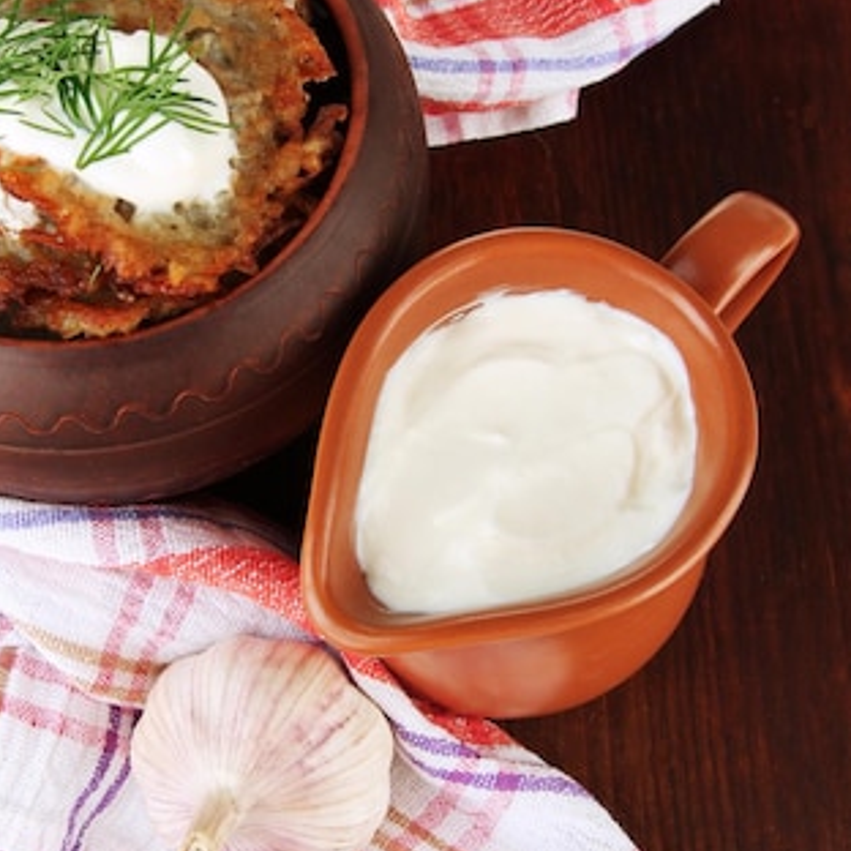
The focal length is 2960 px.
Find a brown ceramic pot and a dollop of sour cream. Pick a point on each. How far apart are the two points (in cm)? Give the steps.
Brown ceramic pot: pixel (129, 380), depth ≈ 61.6 cm
Dollop of sour cream: pixel (522, 454), depth ≈ 60.7 cm
Gap in the image plane ≈ 8.2 cm
Depth gap = 61.6 − 60.7 = 0.9 cm
Straight-line distance = √(gap in the image plane² + depth gap²) = √(8.2² + 0.9²) = 8.2 cm
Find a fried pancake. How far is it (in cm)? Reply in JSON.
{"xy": [61, 211], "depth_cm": 61.1}
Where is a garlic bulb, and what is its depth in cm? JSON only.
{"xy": [263, 762], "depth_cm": 63.7}
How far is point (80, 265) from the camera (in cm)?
61.8
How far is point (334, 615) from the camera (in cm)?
59.6
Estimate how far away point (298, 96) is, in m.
0.63
